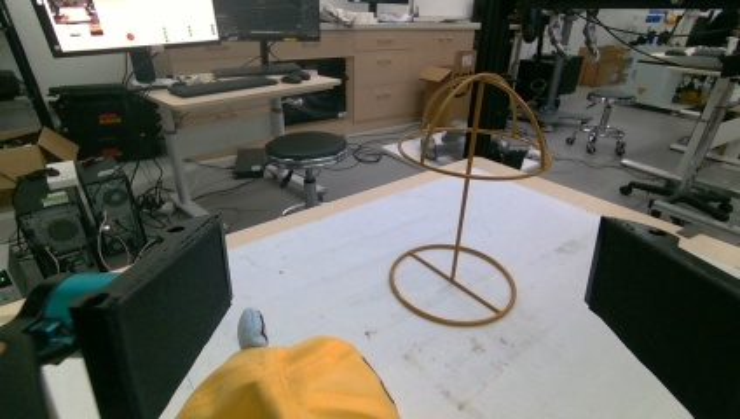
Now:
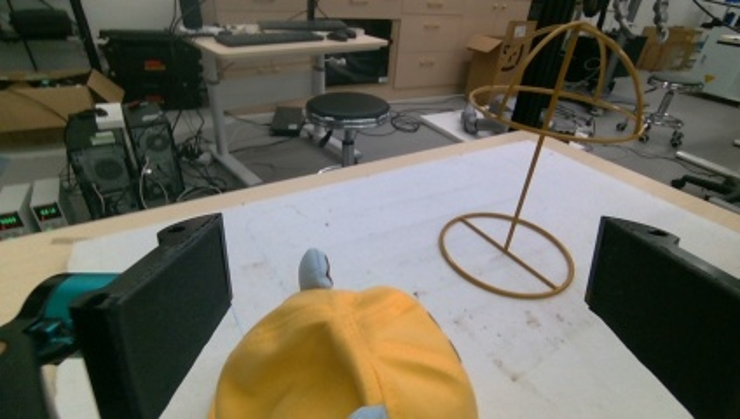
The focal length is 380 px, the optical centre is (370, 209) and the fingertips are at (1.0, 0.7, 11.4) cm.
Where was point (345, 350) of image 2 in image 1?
[273, 407]
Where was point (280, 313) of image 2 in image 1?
[216, 376]
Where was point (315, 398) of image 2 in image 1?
out of view
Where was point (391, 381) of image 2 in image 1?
out of view
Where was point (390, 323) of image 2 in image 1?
[323, 373]
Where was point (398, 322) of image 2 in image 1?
[332, 370]
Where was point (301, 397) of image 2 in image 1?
out of view
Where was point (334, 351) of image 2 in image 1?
[264, 408]
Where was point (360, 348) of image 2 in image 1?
[287, 403]
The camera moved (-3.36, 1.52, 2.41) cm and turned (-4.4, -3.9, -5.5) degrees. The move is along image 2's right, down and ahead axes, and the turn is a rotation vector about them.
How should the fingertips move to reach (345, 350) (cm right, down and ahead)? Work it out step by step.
Match in image 1: (273, 407)
Lens distortion: small
With the camera's turn undone = (273, 407) rotated by (4.4, 3.9, 5.5) degrees = (287, 360)
Shift in x = 287 - 345 = -58 px
Pixels from centre = 287 - 370 = -83 px
Depth = (focal length * move right - pixels from centre * move ahead) / shift = (380 * (-3.36) - (-83) * 2.41) / (-58) = (-1276.8 - (-200.03)) / (-58) = -1076.77 / (-58) = 18.6 cm
Right of the camera = (x - centre x) * depth / focal length = (345 - 370) * 18.6 / 380 = -1.2 cm
Down from the camera = (y - centre y) * depth / focal length = (350 - 209) * 18.6 / 380 = 6.9 cm
Offset = (right, down, depth) - fingertips = (-1.2, 6.9, 18.6) - (1.0, 0.7, 11.4) = (-2.2, 6.2, 7.2) cm
Is that point where the fingertips would close? no
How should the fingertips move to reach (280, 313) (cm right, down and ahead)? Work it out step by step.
Match in image 1: (216, 376)
Lens distortion: small
With the camera's turn undone = (216, 376) rotated by (4.4, 3.9, 5.5) degrees = (236, 325)
Shift in x = 236 - 280 = -44 px
Pixels from centre = 236 - 370 = -134 px
Depth = (focal length * move right - pixels from centre * move ahead) / shift = (380 * (-3.36) - (-134) * 2.41) / (-44) = (-1276.8 - (-322.94)) / (-44) = -953.86 / (-44) = 21.7 cm
Right of the camera = (x - centre x) * depth / focal length = (280 - 370) * 21.7 / 380 = -5.1 cm
Down from the camera = (y - centre y) * depth / focal length = (313 - 209) * 21.7 / 380 = 5.9 cm
Offset = (right, down, depth) - fingertips = (-5.1, 5.9, 21.7) - (1.0, 0.7, 11.4) = (-6.1, 5.2, 10.3) cm
Is that point where the fingertips would close? no
